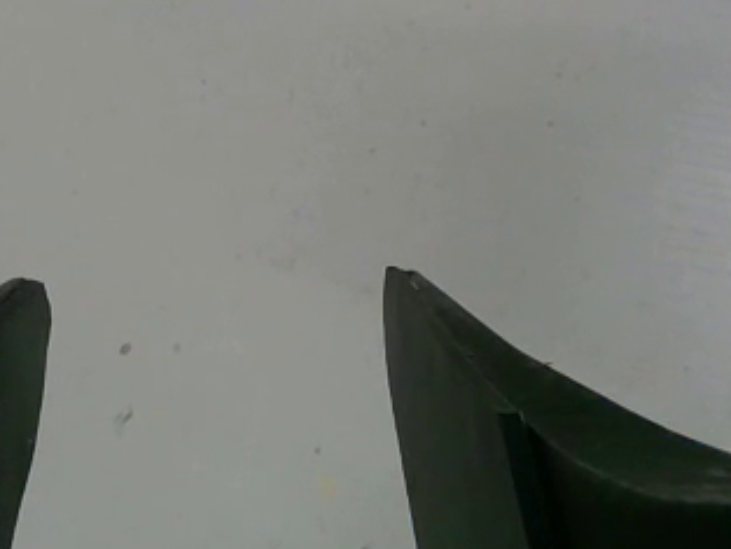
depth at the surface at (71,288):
38.5 cm
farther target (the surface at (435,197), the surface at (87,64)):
the surface at (87,64)
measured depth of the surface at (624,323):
29.7 cm
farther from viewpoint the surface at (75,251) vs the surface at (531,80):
the surface at (75,251)
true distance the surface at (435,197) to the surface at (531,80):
5.2 cm
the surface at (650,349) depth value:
29.3 cm
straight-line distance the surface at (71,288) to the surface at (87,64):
10.5 cm
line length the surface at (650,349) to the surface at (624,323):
1.1 cm
